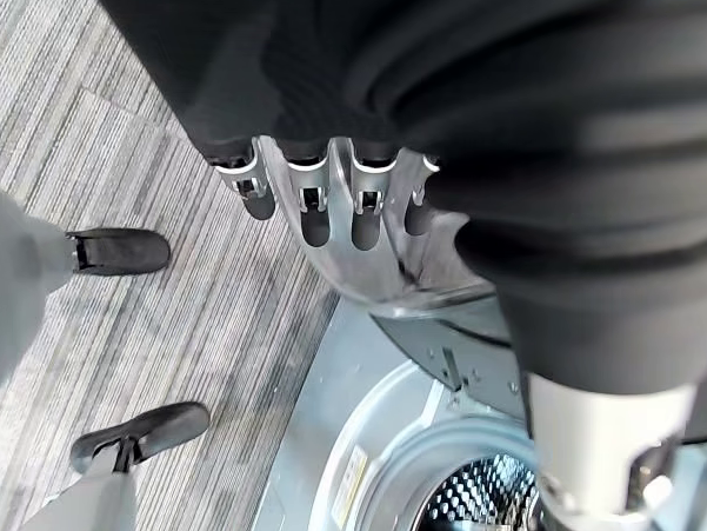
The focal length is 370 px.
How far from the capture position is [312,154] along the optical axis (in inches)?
5.20

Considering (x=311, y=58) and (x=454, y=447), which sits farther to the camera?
(x=454, y=447)

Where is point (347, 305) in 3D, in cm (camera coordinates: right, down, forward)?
(-1.0, 6.7, 60.8)

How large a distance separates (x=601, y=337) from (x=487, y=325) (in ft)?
0.652

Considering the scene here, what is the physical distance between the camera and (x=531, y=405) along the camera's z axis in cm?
8.1

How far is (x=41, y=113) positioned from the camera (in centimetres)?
50.7

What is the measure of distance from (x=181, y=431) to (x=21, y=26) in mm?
592

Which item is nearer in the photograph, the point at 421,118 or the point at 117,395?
the point at 421,118

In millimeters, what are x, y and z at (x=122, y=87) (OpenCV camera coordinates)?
(-323, -248, 538)

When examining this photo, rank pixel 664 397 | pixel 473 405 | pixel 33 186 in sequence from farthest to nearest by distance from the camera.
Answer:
pixel 33 186 → pixel 473 405 → pixel 664 397

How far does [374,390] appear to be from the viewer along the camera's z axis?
17.54 inches

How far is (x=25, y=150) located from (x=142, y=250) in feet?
0.625

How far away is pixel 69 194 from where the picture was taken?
51.9 cm

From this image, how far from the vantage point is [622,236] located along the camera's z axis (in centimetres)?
5.4

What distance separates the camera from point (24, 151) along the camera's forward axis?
500 mm

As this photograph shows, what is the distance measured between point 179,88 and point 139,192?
0.550 metres

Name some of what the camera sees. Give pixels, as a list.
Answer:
- drum (487, 492)

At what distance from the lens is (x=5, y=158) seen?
493 millimetres
